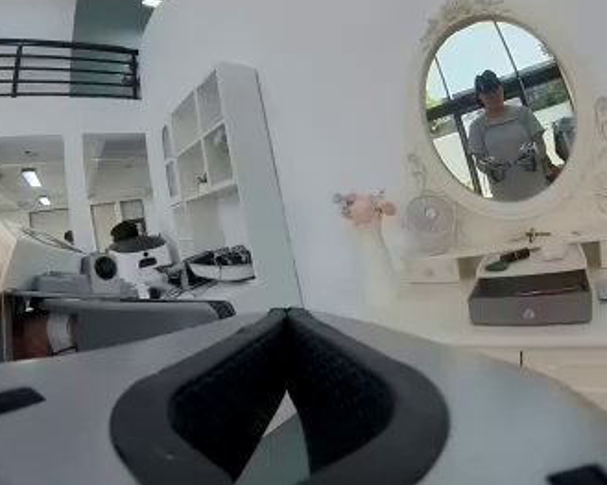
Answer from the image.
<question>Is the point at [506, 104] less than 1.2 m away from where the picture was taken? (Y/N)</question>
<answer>Y</answer>
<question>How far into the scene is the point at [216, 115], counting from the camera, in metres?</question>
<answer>The camera is separated from the point at [216, 115] by 1.288 m.</answer>
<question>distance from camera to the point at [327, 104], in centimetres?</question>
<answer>Measured from the camera, the point at [327, 104] is 110.5 cm away.</answer>
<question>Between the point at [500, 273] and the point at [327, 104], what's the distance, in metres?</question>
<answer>distance from the point at [500, 273] to the point at [327, 104] is roughly 0.926 m</answer>
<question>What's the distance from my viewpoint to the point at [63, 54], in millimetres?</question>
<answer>In this image, the depth of the point at [63, 54] is roughly 2371 mm.</answer>
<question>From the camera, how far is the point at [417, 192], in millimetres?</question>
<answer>The depth of the point at [417, 192] is 919 mm.</answer>
